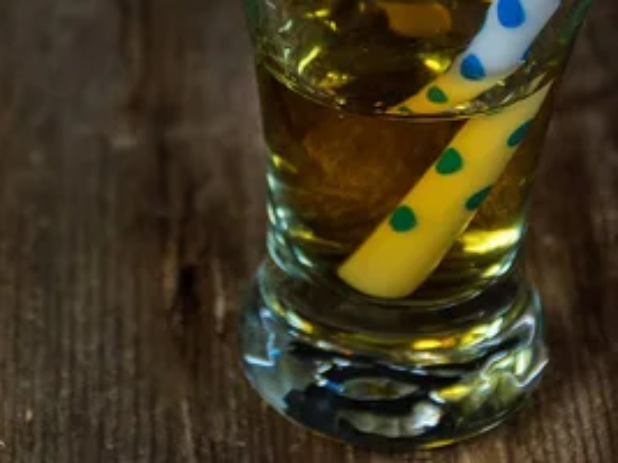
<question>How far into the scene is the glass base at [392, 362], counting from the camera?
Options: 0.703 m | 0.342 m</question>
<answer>0.342 m</answer>
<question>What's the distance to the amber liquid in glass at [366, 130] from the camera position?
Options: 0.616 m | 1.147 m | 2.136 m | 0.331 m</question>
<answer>0.331 m</answer>
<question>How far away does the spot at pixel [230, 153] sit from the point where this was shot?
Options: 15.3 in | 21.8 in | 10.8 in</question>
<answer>15.3 in</answer>
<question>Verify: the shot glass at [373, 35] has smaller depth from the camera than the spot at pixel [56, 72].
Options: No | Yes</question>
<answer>Yes</answer>
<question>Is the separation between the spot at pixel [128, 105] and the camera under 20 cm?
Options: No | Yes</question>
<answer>No</answer>
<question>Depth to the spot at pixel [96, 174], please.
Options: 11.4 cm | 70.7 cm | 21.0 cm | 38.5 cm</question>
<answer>38.5 cm</answer>
